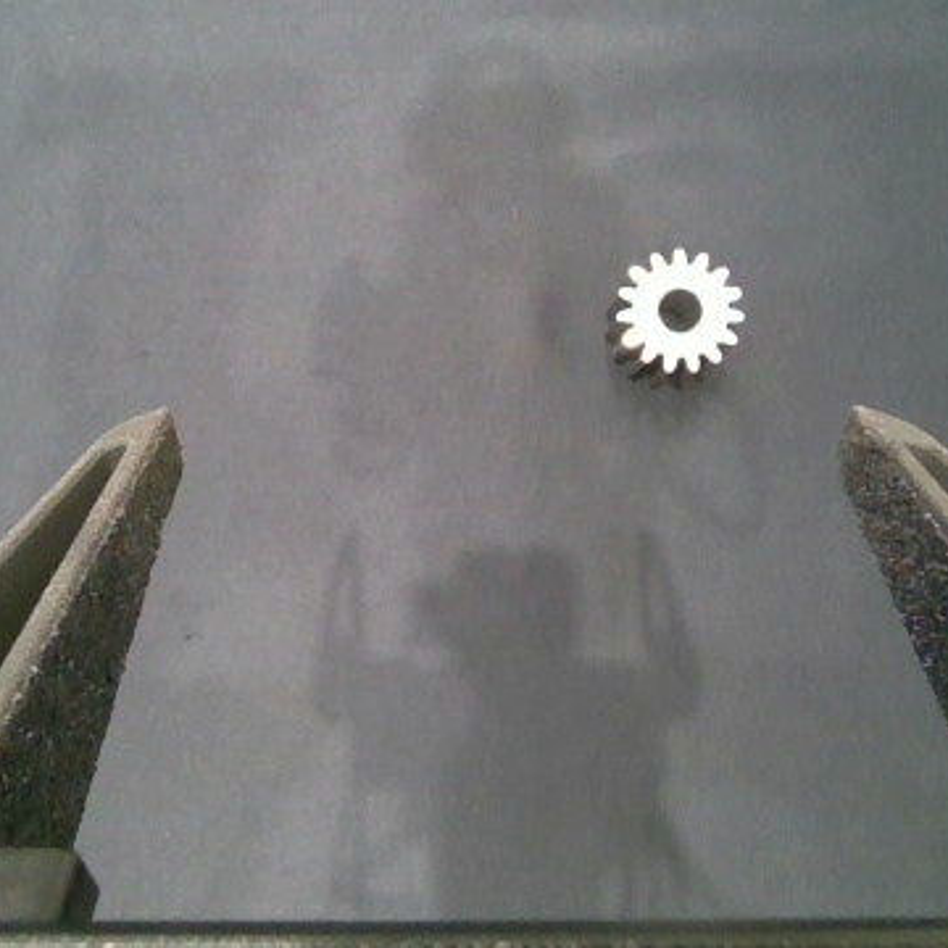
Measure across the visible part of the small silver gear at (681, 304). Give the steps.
Actual size: about 4.0 cm
Opposite edges: (663, 376), (693, 259)
Apparent size = sqrt((693 - 663)^2 + (376 - 259)^2) = 121 px
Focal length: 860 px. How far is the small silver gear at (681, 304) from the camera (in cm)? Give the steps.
Depth = focal length * actual size / apparent size = 860 * 4.0 / 121 = 28.4 cm
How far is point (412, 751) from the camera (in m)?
0.299
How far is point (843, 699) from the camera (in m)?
0.295
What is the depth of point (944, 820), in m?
0.291
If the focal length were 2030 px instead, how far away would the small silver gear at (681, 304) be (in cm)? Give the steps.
Depth = focal length * actual size / apparent size = 2030 * 4.0 / 121 = 67.1 cm
